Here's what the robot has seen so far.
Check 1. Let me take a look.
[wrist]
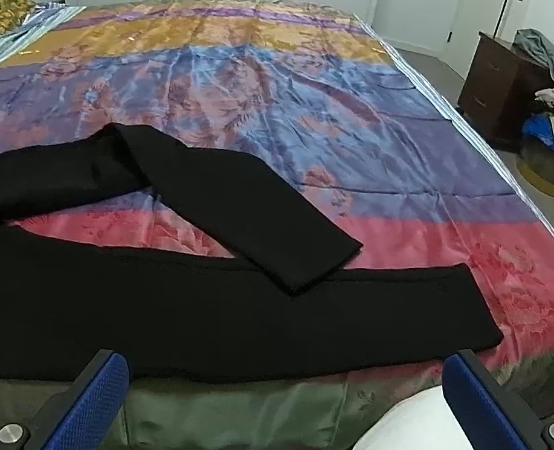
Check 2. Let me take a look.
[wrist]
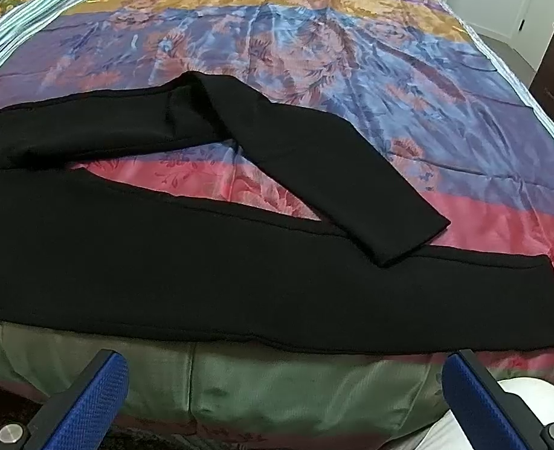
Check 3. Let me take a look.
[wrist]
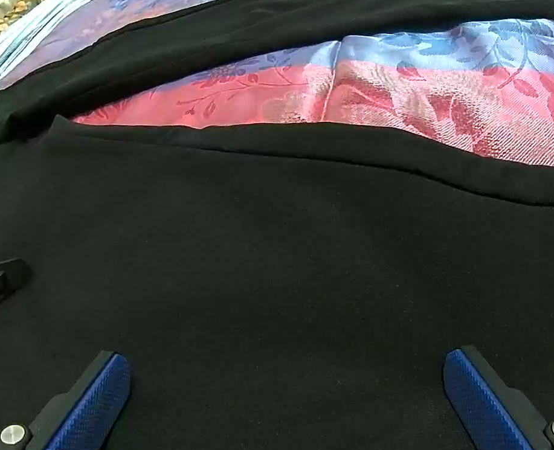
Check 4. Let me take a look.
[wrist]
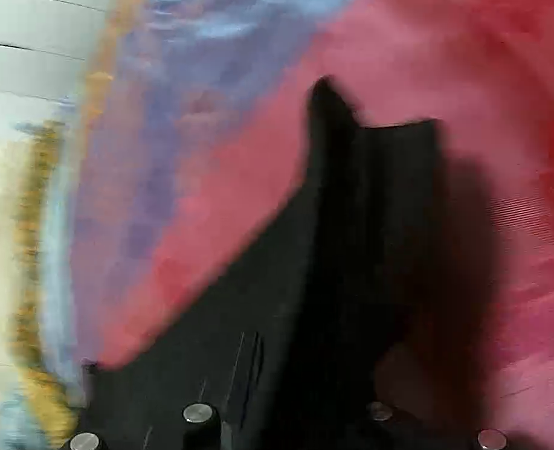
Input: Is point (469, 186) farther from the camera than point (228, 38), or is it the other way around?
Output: Point (228, 38)
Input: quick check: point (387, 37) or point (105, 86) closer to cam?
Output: Point (387, 37)
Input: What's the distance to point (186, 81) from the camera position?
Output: 0.310 meters
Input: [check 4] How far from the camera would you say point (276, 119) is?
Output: 0.187 meters
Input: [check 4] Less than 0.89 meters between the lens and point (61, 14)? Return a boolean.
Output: False
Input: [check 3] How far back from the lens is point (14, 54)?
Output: 0.579 meters
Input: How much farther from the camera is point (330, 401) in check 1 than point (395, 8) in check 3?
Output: 0.062 meters
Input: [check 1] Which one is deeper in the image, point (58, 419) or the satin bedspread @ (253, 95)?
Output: The satin bedspread @ (253, 95)
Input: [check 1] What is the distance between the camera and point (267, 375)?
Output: 0.283 meters
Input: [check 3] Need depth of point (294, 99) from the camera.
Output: 0.189 meters
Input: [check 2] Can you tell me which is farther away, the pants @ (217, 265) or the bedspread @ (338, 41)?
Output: The bedspread
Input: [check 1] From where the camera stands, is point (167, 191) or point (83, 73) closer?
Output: Point (167, 191)
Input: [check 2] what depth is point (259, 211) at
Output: 0.375 meters
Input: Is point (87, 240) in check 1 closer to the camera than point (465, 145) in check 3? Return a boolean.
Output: False
